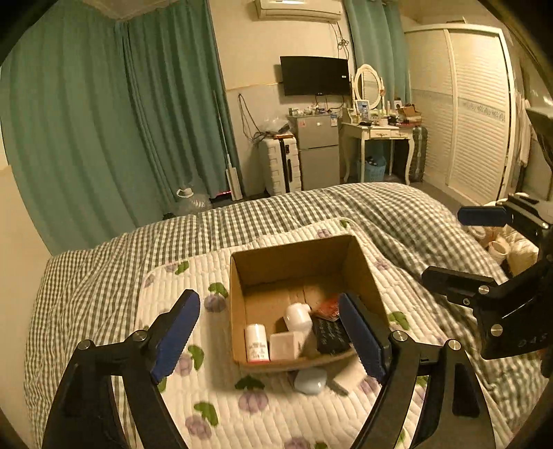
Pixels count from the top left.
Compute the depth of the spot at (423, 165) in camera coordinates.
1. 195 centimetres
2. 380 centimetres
1
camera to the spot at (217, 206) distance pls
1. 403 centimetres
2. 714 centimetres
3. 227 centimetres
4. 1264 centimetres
3
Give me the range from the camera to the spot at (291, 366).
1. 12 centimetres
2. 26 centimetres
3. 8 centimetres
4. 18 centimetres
2
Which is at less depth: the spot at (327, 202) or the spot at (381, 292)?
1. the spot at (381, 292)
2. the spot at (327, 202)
1
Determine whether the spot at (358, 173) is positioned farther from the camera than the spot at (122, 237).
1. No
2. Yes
2
